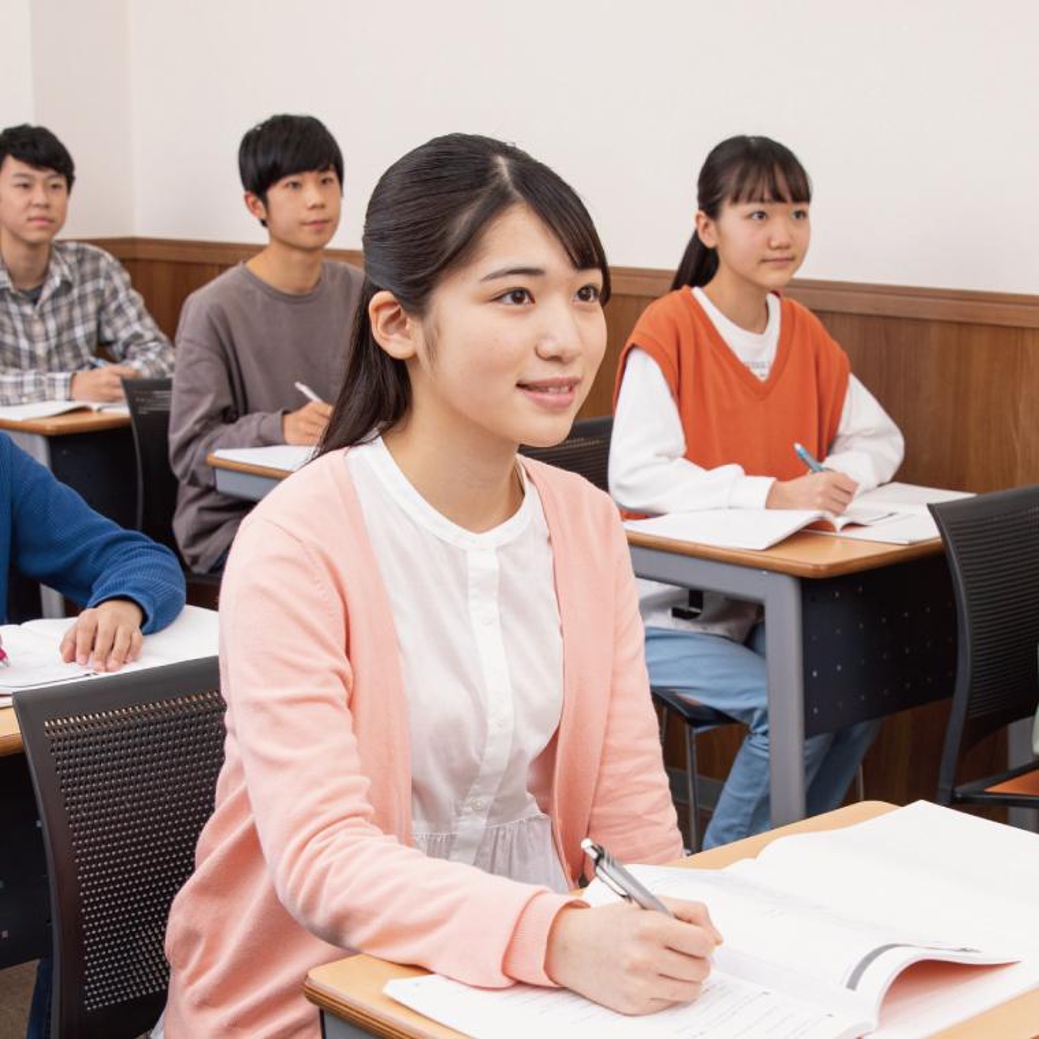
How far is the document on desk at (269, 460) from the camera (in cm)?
336.3
